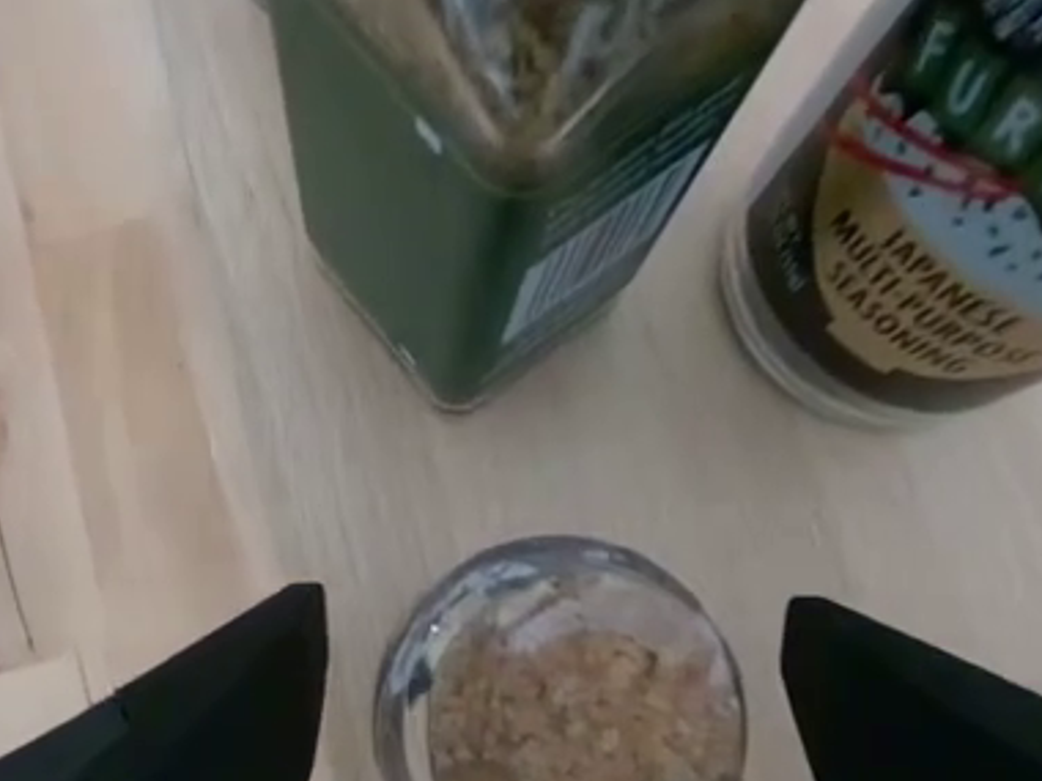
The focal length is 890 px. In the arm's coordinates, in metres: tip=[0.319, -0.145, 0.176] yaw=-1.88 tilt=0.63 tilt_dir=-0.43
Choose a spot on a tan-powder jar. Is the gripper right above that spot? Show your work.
Tan-powder jar: at (558, 724)
Spot straight below the gripper: (564, 629)
Error right in the image ≈ -0.006 m
Error up in the image ≈ -0.011 m
Image right, in the arm's axes = (cos(yaw), sin(yaw)) = (cos(-1.88), sin(-1.88)) = (-0.304, -0.953)
Image up, in the arm's axes = (-sin(yaw), cos(yaw)) = (0.953, -0.304)
Move = error right × image right + error up × image up = -0.006 × (-0.304, -0.953) + (-0.011) × (0.953, -0.304) = (-0.009, 0.009) m
New position = tip + move = (0.319, -0.145) + (-0.009, 0.009) = (0.310, -0.136) m
Length of the move = √((-0.009)² + 0.009²) = 0.013 m
Lined up (within 0.02 m)? 0.013 < 0.02, so yes
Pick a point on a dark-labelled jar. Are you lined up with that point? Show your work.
Dark-labelled jar: at (996, 171)
Spot straight below the gripper: (564, 629)
Error right in the image ≈ 0.042 m
Error up in the image ≈ 0.046 m
Image right, in the arm's axes = (cos(yaw), sin(yaw)) = (cos(-1.88), sin(-1.88)) = (-0.304, -0.953)
Image up, in the arm's axes = (-sin(yaw), cos(yaw)) = (0.953, -0.304)
Move = error right × image right + error up × image up = 0.042 × (-0.304, -0.953) + 0.046 × (0.953, -0.304) = (0.031, -0.054) m
New position = tip + move = (0.319, -0.145) + (0.031, -0.054) = (0.350, -0.199) m
Length of the move = √(0.031² + (-0.054)²) = 0.062 m
Lined up (within 0.02 m)? 0.062 ≥ 0.02, so no
